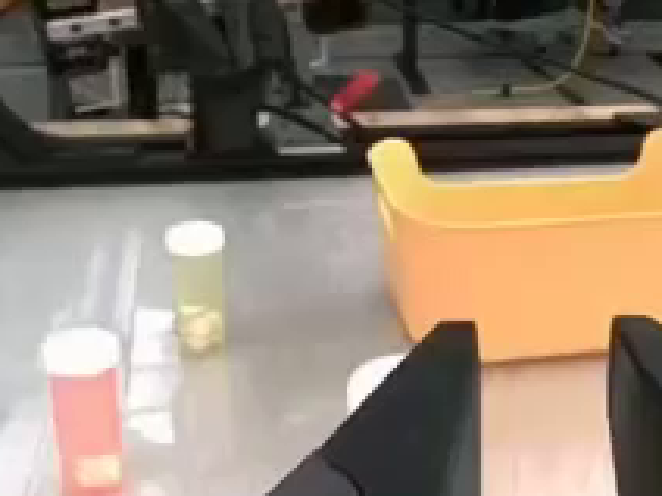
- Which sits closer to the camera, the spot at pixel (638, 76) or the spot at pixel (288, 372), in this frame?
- The spot at pixel (288, 372)
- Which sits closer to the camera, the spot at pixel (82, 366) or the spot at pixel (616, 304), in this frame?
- The spot at pixel (82, 366)
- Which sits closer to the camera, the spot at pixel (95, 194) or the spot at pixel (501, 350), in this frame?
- The spot at pixel (501, 350)
